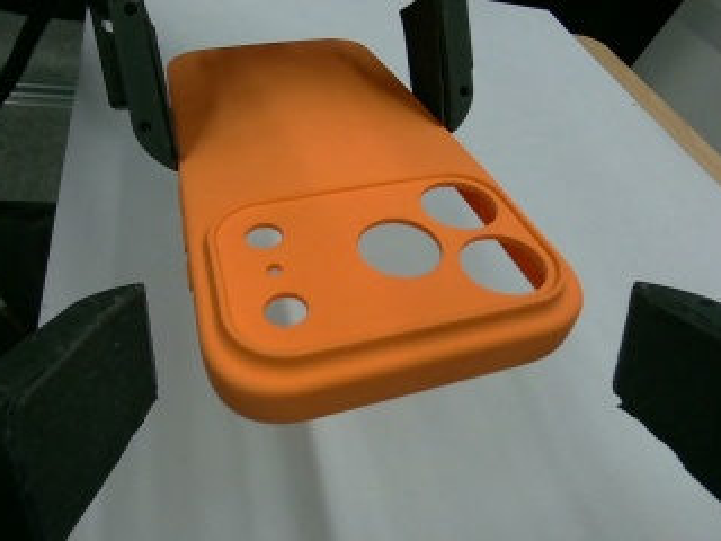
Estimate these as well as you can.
- How far away does the spot at (x=496, y=231) sit from the point where this was shot in mm?
- 104 mm
- the depth at the spot at (x=91, y=510) in mm?
- 158 mm
- I'd like the distance from the camera to the spot at (x=312, y=377). Give it in mm.
- 79 mm
